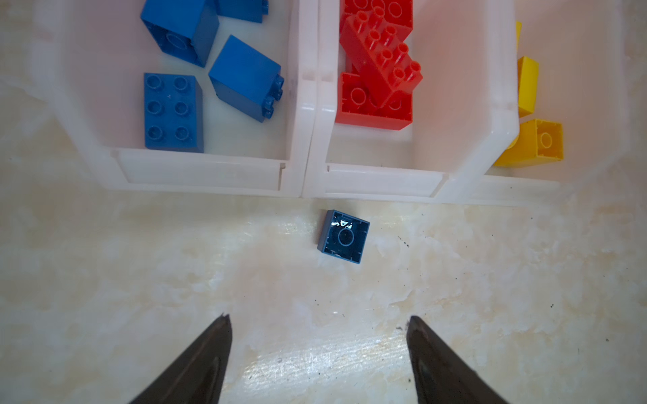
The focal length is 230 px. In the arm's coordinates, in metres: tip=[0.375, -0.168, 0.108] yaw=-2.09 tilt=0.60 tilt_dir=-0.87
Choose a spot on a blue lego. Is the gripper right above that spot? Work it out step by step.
Blue lego: pixel (342, 237)
Spot straight below the gripper: (293, 275)
Offset right in the picture ~ 0.035 m
Offset up in the picture ~ 0.029 m
Picture right, in the arm's axes = (cos(yaw), sin(yaw)) = (cos(-2.09), sin(-2.09)) = (-0.496, -0.868)
Picture up, in the arm's axes = (-sin(yaw), cos(yaw)) = (0.868, -0.496)
Move = offset right * picture right + offset up * picture up = 0.035 * (-0.496, -0.868) + 0.029 * (0.868, -0.496) = (0.008, -0.045) m
New position = tip + move = (0.375, -0.168) + (0.008, -0.045) = (0.383, -0.213) m
Distance to move = sqrt(0.008**2 + (-0.045)**2) = 0.046 m
Lined up (within 0.02 m)? 0.046 >= 0.02, so no
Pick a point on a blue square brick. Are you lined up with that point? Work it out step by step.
Blue square brick: pixel (250, 13)
Spot straight below the gripper: (293, 275)
Offset right in the picture ~ -0.037 m
Offset up in the picture ~ 0.194 m
Picture right, in the arm's axes = (cos(yaw), sin(yaw)) = (cos(-2.09), sin(-2.09)) = (-0.496, -0.868)
Picture up, in the arm's axes = (-sin(yaw), cos(yaw)) = (0.868, -0.496)
Move = offset right * picture right + offset up * picture up = -0.037 * (-0.496, -0.868) + 0.194 * (0.868, -0.496) = (0.187, -0.064) m
New position = tip + move = (0.375, -0.168) + (0.187, -0.064) = (0.562, -0.232) m
Distance to move = sqrt(0.187**2 + (-0.064)**2) = 0.198 m
Lined up (within 0.02 m)? 0.198 >= 0.02, so no
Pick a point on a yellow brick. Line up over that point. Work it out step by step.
Yellow brick: pixel (537, 147)
Spot straight below the gripper: (293, 275)
Offset right in the picture ~ 0.210 m
Offset up in the picture ~ 0.102 m
Picture right, in the arm's axes = (cos(yaw), sin(yaw)) = (cos(-2.09), sin(-2.09)) = (-0.496, -0.868)
Picture up, in the arm's axes = (-sin(yaw), cos(yaw)) = (0.868, -0.496)
Move = offset right * picture right + offset up * picture up = 0.210 * (-0.496, -0.868) + 0.102 * (0.868, -0.496) = (-0.016, -0.233) m
New position = tip + move = (0.375, -0.168) + (-0.016, -0.233) = (0.359, -0.401) m
Distance to move = sqrt((-0.016)**2 + (-0.233)**2) = 0.234 m
Lined up before moving (within 0.02 m)? 0.234 >= 0.02, so no
